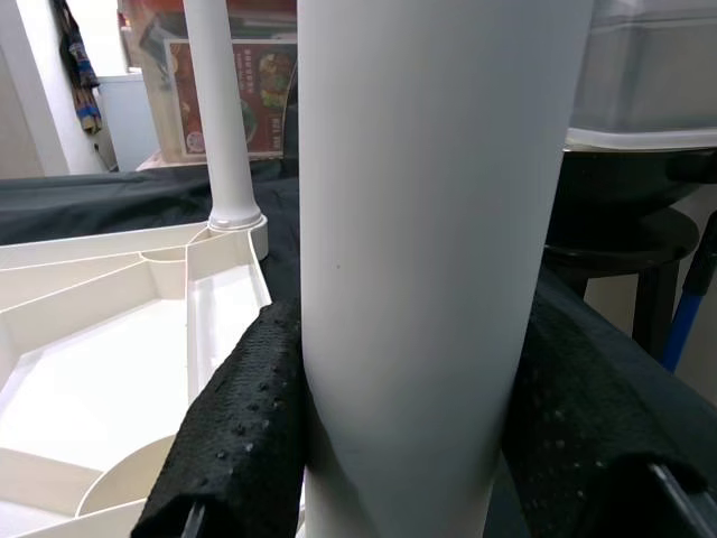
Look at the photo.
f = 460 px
what is distance of the leg seen at (426,225) to the camera
(Unit: millimeters) Reply in plain English. -> The camera is 58 mm from the leg seen at (426,225).
Who is nearer to the camera, the surface at (247,257) or the surface at (3,484)? Reply in plain English. -> The surface at (3,484) is in front.
Depth reading at the surface at (556,253), in millimeters? Reply in plain English. -> 562 mm.
From the camera's point of view, which is nearer: the surface at (605,61) or the surface at (345,259)? Reply in plain English. -> Going with the surface at (345,259).
From this vantage point, how far off is the surface at (89,209), in millimeters? Reply in plain English. -> The surface at (89,209) sits about 581 mm away.
